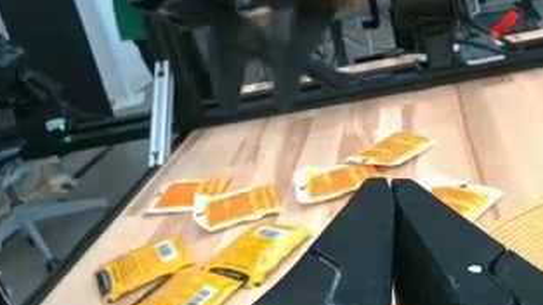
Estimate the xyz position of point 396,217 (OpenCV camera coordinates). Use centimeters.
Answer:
(2.0, 1.0, 8.8)

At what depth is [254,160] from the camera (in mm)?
660

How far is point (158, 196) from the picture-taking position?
631 mm

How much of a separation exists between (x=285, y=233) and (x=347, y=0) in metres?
0.22

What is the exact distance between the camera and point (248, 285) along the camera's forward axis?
0.43 meters

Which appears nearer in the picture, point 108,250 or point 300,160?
point 108,250

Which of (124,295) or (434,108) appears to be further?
(434,108)

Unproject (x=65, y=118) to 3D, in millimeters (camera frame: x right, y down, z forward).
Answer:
(-313, -54, 914)

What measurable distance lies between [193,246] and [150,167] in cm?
24.6

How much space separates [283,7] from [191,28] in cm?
7.7

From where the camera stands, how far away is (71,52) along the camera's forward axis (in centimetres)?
332.6

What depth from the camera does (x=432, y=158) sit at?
0.54 meters

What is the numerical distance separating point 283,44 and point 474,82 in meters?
0.46

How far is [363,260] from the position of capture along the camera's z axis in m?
0.07

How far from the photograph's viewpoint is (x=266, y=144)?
0.70m

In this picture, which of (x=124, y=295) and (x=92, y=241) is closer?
(x=124, y=295)

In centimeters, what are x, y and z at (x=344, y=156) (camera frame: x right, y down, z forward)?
(7.9, 0.4, 60.0)

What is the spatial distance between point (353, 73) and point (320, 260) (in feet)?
2.45

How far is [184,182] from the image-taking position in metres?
0.65

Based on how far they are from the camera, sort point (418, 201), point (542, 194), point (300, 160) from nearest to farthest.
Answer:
point (418, 201)
point (542, 194)
point (300, 160)

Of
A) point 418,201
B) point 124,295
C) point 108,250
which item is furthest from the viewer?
point 108,250

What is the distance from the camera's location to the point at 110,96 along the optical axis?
3596 mm

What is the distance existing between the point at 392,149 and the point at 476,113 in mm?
119
